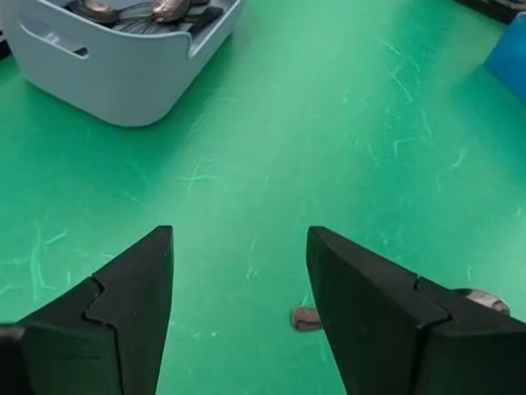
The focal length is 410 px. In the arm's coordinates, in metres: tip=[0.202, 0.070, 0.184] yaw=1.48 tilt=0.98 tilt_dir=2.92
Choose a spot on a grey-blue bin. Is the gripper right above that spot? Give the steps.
Grey-blue bin: at (126, 81)
Where the gripper would land: (168, 370)
Offset right in the picture: about -0.048 m
Offset up in the picture: about 0.185 m
Picture right, in the arm's axes = (cos(yaw), sin(yaw)) = (cos(1.48), sin(1.48)) = (0.091, 0.996)
Picture up, in the arm's axes = (-sin(yaw), cos(yaw)) = (-0.996, 0.091)
Move = offset right * picture right + offset up * picture up = -0.048 * (0.091, 0.996) + 0.185 * (-0.996, 0.091) = (-0.189, -0.031) m
Goal = tip + move = (0.202, 0.070) + (-0.189, -0.031) = (0.013, 0.039) m
Distance to move = sqrt((-0.189)^2 + (-0.031)^2) = 0.192 m
Lined up (within 0.02 m)? 0.192 >= 0.02, so no
